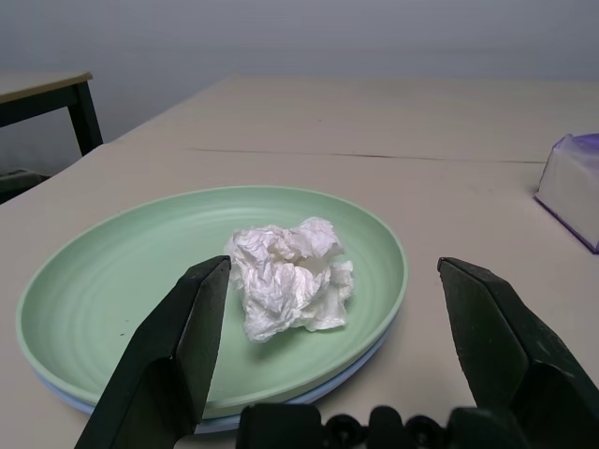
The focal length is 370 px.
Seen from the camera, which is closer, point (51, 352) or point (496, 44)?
point (51, 352)

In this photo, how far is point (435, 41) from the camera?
3.681 ft

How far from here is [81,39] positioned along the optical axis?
4.239 feet

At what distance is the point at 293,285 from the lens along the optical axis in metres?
0.156

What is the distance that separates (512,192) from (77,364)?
1.169 feet

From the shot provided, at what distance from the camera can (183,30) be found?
1221mm

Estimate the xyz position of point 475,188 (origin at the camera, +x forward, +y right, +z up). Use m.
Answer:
(0.347, 0.166, 0.038)

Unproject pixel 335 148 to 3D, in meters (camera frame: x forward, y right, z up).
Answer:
(0.450, 0.042, 0.099)

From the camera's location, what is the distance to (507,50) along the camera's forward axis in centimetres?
110.2

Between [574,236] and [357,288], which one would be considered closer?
[357,288]

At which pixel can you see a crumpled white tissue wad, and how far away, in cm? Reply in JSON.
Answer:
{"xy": [288, 284], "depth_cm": 15.3}

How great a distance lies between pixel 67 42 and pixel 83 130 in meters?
0.470

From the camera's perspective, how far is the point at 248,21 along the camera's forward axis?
117.3 cm

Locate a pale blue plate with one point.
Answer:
(233, 422)

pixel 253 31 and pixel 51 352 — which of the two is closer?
pixel 51 352

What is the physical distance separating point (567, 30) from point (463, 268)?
1.335 metres

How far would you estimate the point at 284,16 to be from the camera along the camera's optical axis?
1150 mm

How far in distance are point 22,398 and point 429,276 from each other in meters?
0.220

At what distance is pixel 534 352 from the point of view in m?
0.072
